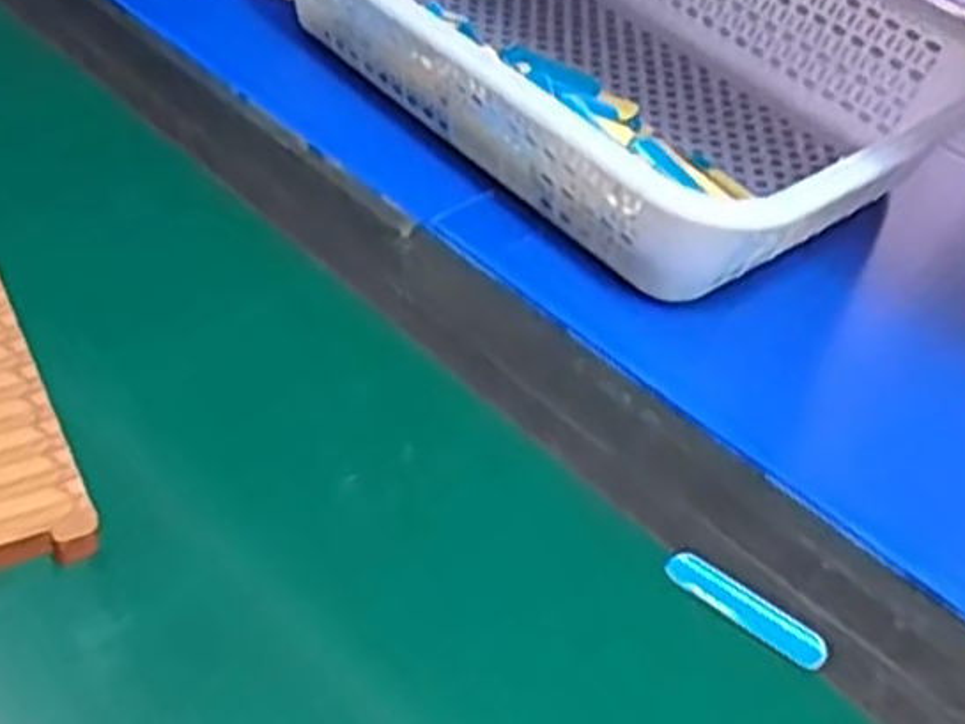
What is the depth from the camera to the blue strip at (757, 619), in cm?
46.6
